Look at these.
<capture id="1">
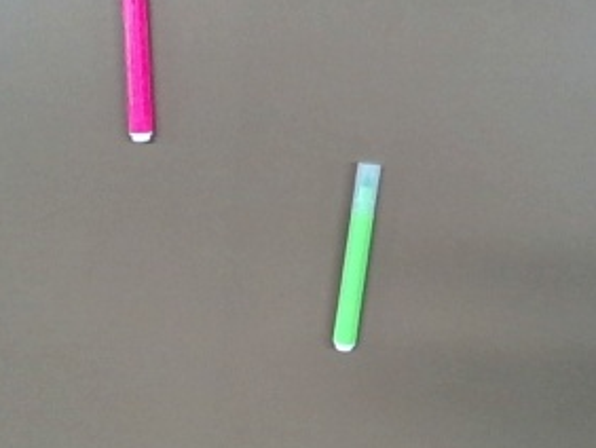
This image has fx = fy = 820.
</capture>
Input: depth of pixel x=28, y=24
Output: 53.0 centimetres
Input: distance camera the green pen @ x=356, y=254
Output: 56.2 centimetres
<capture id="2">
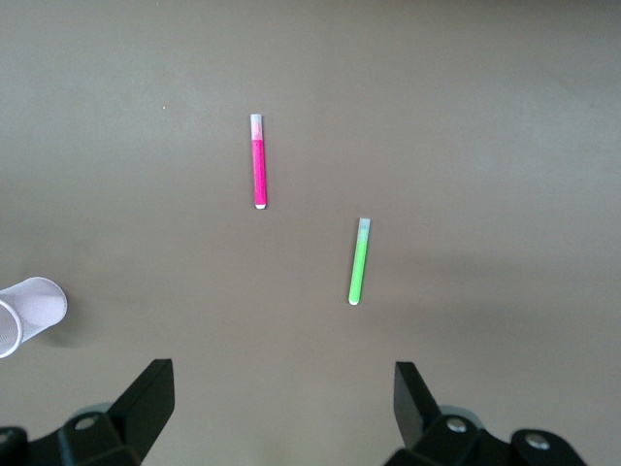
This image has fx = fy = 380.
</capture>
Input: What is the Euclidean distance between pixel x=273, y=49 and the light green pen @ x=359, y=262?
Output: 32.5 centimetres
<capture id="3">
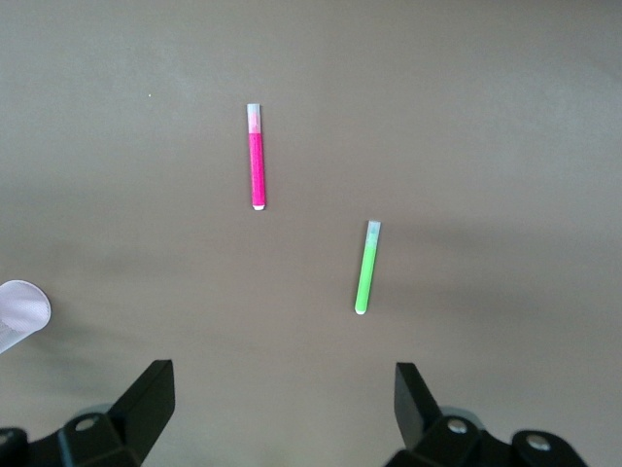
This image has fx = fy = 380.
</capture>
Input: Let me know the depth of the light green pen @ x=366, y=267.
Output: 51.0 centimetres
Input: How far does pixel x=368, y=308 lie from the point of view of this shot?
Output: 53.3 centimetres
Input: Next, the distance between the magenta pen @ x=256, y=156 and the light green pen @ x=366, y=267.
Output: 20.6 centimetres
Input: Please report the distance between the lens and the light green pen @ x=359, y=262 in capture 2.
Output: 55.9 centimetres
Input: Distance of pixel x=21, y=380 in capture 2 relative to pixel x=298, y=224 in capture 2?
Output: 53.2 centimetres
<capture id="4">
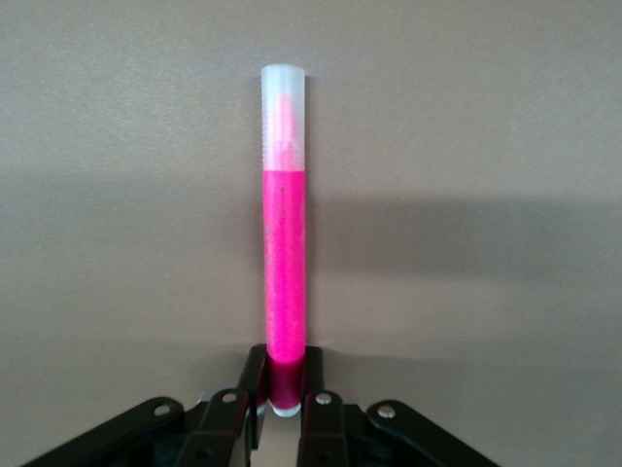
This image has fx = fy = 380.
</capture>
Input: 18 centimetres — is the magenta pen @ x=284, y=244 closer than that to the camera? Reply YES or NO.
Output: YES
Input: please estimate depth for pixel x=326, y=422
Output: 10.6 centimetres
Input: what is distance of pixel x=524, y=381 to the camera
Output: 15.6 centimetres
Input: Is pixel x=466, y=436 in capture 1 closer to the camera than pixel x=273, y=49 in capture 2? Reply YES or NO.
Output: NO
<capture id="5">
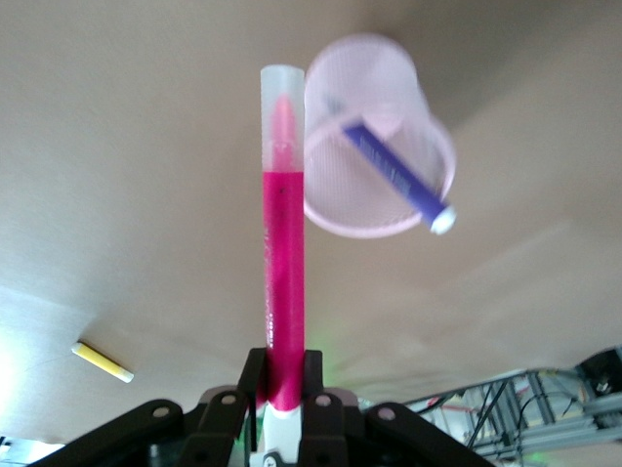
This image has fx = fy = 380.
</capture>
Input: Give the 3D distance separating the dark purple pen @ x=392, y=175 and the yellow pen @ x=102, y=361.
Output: 59.6 centimetres
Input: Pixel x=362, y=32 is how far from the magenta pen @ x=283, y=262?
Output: 17.9 centimetres
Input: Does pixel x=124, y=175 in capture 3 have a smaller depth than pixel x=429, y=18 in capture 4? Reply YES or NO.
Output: NO
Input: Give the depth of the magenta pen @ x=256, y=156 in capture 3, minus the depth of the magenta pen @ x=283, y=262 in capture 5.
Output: 34.4 centimetres
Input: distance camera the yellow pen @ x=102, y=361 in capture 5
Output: 59.5 centimetres
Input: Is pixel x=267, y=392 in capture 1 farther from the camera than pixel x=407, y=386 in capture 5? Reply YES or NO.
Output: NO
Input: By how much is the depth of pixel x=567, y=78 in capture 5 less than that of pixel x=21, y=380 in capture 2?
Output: 35.9 centimetres
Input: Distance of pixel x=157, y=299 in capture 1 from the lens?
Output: 57.3 centimetres
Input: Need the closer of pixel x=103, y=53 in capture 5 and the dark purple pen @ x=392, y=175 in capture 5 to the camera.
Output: The dark purple pen @ x=392, y=175 in capture 5
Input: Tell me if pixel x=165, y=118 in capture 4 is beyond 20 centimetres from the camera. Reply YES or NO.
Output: NO
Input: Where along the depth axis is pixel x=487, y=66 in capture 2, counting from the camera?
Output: 51.2 centimetres
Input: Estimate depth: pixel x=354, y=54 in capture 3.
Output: 45.3 centimetres
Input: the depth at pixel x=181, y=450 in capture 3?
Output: 60.5 centimetres
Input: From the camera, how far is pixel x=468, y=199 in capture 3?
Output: 49.1 centimetres
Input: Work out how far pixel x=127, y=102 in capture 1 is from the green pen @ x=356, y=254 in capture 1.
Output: 18.5 centimetres
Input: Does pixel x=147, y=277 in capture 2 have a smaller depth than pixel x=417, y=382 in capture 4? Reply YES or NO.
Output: NO
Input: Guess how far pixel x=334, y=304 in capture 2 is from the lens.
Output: 58.1 centimetres
